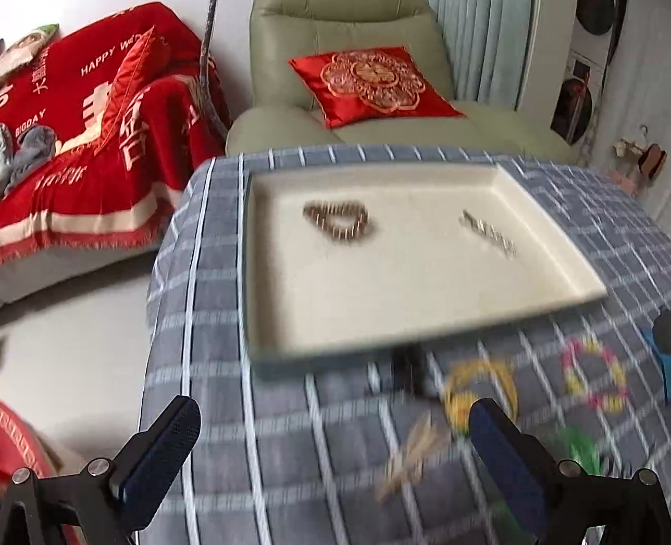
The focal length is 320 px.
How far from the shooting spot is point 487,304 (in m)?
0.226

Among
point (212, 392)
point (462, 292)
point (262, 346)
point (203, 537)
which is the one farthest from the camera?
point (462, 292)

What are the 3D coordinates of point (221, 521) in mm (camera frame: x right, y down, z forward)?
(-61, 129, 123)

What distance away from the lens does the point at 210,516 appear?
124 mm

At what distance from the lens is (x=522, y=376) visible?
18.6cm

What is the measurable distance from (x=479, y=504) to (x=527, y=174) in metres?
0.445

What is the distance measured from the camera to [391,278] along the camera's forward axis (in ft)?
0.795

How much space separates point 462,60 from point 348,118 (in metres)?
0.757

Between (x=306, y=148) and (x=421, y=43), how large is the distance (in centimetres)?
102.4

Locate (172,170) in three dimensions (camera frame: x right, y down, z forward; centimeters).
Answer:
(-40.4, -26.5, 70.3)

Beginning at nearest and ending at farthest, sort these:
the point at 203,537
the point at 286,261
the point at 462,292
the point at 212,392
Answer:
the point at 203,537
the point at 212,392
the point at 462,292
the point at 286,261

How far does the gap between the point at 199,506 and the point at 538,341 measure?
0.253m

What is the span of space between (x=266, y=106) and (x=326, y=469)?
845mm

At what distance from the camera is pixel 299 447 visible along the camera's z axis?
158 millimetres

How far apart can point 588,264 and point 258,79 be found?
111.5 centimetres

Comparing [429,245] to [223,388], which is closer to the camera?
[223,388]

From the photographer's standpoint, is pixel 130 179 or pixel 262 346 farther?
pixel 130 179

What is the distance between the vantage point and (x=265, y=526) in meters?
0.125

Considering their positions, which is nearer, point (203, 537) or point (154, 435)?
point (154, 435)

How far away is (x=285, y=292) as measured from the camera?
232 mm

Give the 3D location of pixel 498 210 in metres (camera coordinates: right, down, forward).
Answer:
(0.182, -0.074, 0.324)

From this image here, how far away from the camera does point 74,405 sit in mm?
665

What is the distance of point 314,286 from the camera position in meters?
0.236
